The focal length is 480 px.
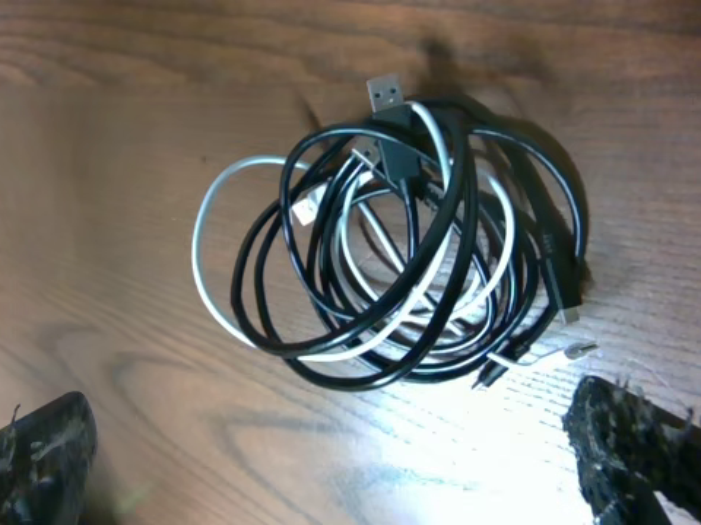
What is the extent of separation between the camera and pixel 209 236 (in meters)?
0.282

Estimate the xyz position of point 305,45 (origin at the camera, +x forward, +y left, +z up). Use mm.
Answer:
(228, 22, 106)

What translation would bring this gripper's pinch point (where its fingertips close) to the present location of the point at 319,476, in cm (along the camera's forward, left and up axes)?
(18.3, 1.2, -9.2)

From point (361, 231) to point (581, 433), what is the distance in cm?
15.3

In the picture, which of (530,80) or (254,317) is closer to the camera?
(530,80)

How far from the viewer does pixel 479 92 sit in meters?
0.197

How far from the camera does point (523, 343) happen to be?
204mm

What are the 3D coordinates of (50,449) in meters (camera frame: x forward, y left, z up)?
(0.077, 0.052, -0.032)

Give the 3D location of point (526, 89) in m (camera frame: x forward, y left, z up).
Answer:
(0.189, -0.068, 0.068)

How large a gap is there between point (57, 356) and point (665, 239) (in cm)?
43.5

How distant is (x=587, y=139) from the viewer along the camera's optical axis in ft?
0.599

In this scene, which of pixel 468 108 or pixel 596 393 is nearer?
pixel 596 393

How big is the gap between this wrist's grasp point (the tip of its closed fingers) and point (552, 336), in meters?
0.141

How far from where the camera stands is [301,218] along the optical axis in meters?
0.244

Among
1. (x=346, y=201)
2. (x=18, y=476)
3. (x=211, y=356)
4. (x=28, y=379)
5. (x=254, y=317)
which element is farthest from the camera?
(x=28, y=379)

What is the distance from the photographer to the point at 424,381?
21.9 cm

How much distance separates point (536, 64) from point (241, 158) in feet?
0.499

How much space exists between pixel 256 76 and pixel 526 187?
146 mm

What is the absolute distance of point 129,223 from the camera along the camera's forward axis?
0.314 metres

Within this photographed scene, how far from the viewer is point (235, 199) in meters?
0.267

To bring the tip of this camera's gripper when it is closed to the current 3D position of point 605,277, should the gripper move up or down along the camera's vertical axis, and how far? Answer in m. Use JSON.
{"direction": "up", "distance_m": 0.028}

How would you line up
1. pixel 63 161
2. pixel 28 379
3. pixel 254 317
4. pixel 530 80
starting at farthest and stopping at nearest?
pixel 28 379 > pixel 63 161 > pixel 254 317 > pixel 530 80

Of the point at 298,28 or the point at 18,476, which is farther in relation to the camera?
the point at 298,28

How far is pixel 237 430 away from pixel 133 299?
11.9cm

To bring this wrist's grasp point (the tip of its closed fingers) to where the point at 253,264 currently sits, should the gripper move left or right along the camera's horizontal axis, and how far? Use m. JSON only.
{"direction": "left", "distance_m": 0.049}

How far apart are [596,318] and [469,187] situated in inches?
3.18

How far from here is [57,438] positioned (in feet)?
0.261
